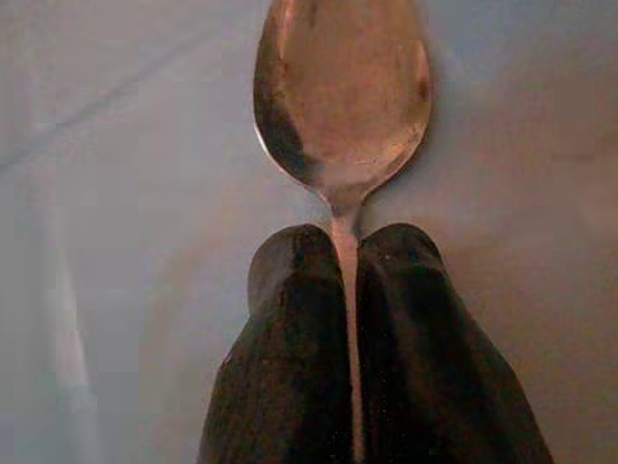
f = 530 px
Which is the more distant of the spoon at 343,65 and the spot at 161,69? The spot at 161,69
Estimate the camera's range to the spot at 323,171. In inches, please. Around 4.5 inches
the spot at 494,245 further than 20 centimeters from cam No
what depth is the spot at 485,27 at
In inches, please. Around 4.4 inches
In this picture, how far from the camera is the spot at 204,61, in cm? Around 13.9 centimeters
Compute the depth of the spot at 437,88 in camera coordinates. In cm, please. Around 11.3 centimeters
